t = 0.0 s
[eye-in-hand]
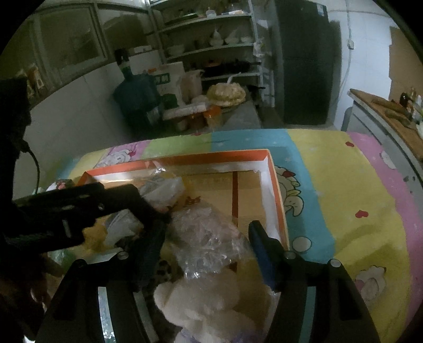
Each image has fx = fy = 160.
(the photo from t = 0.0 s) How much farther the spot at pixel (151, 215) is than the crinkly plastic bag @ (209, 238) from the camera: 5.1 cm.
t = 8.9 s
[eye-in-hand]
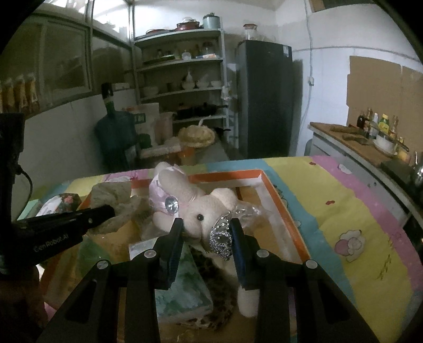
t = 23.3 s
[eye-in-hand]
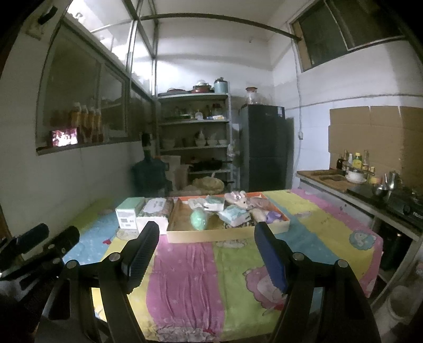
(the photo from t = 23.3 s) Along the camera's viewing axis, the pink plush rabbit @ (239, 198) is 46.9 cm out.
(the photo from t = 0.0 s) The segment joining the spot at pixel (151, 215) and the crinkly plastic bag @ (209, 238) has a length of 7.6 cm.
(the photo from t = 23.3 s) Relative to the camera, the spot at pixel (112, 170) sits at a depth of 85.3 cm.
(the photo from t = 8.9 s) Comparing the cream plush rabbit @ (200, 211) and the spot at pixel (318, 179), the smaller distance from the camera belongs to the cream plush rabbit @ (200, 211).
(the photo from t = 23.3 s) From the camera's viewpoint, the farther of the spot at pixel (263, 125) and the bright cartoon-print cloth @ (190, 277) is the spot at pixel (263, 125).
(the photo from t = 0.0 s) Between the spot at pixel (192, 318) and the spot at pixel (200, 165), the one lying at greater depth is the spot at pixel (200, 165).
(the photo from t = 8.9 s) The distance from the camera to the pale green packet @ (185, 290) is 9.3 cm.
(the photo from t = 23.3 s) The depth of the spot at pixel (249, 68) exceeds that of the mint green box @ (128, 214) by 186.2 cm.
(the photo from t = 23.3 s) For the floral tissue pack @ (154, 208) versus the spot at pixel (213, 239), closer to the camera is the spot at pixel (213, 239).
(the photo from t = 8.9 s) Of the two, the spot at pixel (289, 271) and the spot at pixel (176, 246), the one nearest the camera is the spot at pixel (289, 271).
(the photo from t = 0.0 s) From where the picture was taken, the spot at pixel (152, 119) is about 83.6 cm away.
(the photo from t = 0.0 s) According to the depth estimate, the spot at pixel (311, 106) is 140.5 cm from the camera.
